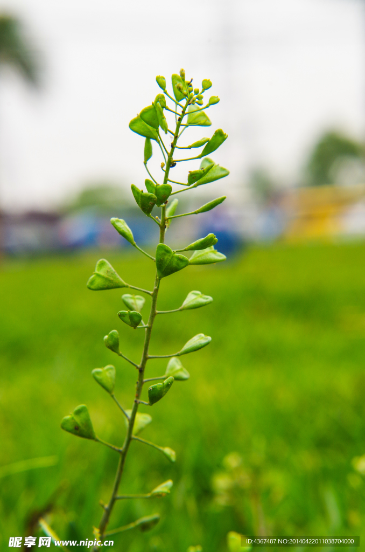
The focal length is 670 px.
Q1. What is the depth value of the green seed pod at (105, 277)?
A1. 12.3 cm

